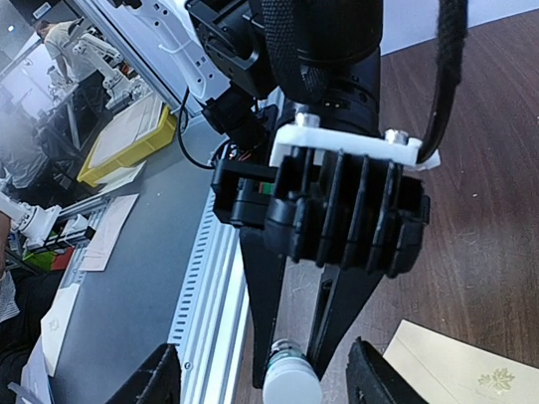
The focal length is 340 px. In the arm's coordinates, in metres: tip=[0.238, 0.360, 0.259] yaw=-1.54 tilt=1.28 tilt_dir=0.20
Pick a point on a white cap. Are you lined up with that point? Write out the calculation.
White cap: pixel (291, 392)
Spot straight below the gripper: (290, 373)
Offset right in the picture ≈ -0.002 m
Offset up in the picture ≈ -0.006 m
Picture right, in the arm's axes = (cos(yaw), sin(yaw)) = (cos(-1.54), sin(-1.54)) = (0.031, -1.000)
Picture up, in the arm's axes = (-sin(yaw), cos(yaw)) = (1.000, 0.031)
Move = offset right × picture right + offset up × picture up = -0.002 × (0.031, -1.000) + (-0.006) × (1.000, 0.031) = (-0.006, 0.002) m
Goal = tip + move = (0.238, 0.360) + (-0.006, 0.002) = (0.232, 0.362) m
Length of the move = √((-0.006)² + 0.002²) = 0.006 m
Lined up (within 0.02 m)? 0.006 < 0.02, so yes
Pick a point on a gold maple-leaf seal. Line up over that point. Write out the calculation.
Gold maple-leaf seal: pixel (499, 381)
Spot straight below the gripper: (290, 373)
Offset right in the picture ≈ 0.096 m
Offset up in the picture ≈ 0.000 m
Picture right, in the arm's axes = (cos(yaw), sin(yaw)) = (cos(-1.54), sin(-1.54)) = (0.031, -1.000)
Picture up, in the arm's axes = (-sin(yaw), cos(yaw)) = (1.000, 0.031)
Move = offset right × picture right + offset up × picture up = 0.096 × (0.031, -1.000) + 0.000 × (1.000, 0.031) = (0.003, -0.096) m
Goal = tip + move = (0.238, 0.360) + (0.003, -0.096) = (0.241, 0.264) m
Length of the move = √(0.003² + (-0.096)²) = 0.096 m
Lined up before the move (within 0.02 m)? 0.096 ≥ 0.02, so no
